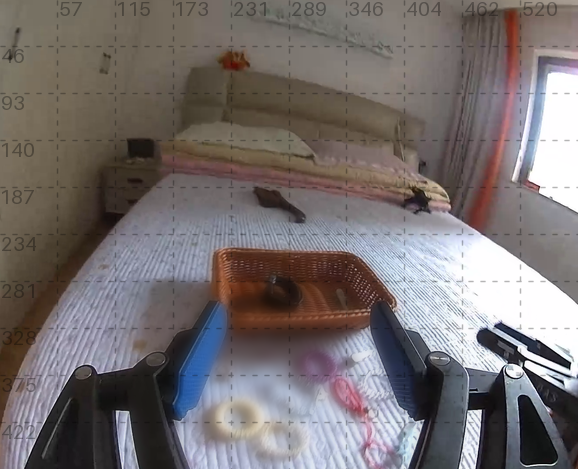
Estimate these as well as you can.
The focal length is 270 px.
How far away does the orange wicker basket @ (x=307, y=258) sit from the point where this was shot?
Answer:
519 millimeters
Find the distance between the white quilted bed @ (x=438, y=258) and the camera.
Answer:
803 millimeters
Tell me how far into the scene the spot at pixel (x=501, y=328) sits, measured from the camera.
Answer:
199 millimeters
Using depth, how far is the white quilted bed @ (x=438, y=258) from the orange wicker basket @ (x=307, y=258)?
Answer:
543 millimeters
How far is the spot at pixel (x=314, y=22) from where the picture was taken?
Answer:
1554 millimeters
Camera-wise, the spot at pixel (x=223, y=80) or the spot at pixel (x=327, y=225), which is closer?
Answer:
the spot at pixel (x=327, y=225)
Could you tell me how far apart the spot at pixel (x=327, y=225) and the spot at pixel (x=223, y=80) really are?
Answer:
1335 millimeters
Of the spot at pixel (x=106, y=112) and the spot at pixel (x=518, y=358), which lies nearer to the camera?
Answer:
the spot at pixel (x=518, y=358)
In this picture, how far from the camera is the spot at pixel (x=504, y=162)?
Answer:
1614 millimeters
